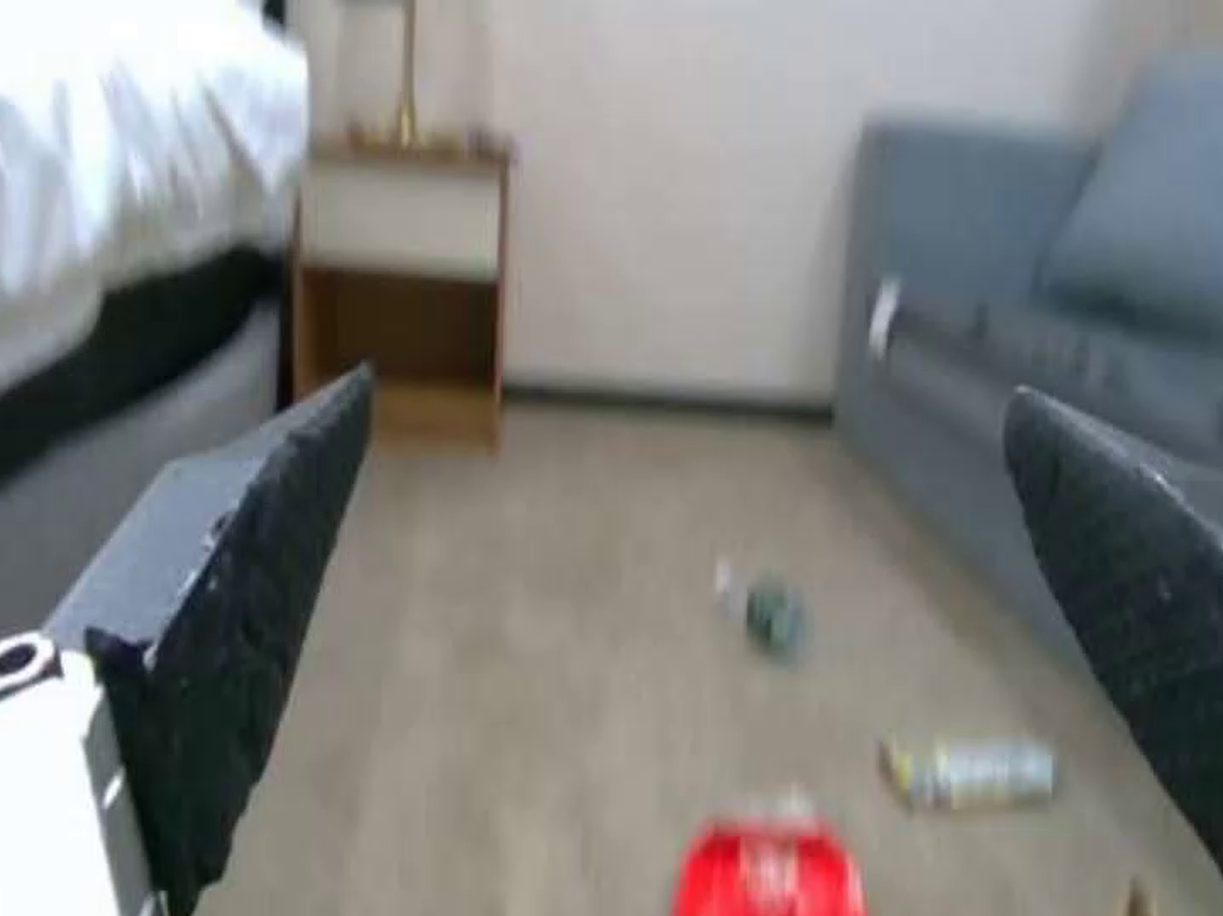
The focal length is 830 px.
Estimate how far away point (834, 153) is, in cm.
196.8
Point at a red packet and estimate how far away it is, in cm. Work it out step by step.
Position in the image: (769, 891)
Edge pixels: (678, 877), (861, 884)
Size in pixels = sqrt((861 - 678)^2 + (884 - 877)^2) = 183 px
Real size: about 15.2 cm
Depth = focal length * real size / size in pixels = 830 * 15.2 / 183 = 68.9 cm
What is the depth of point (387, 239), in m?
1.55
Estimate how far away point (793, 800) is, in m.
0.85
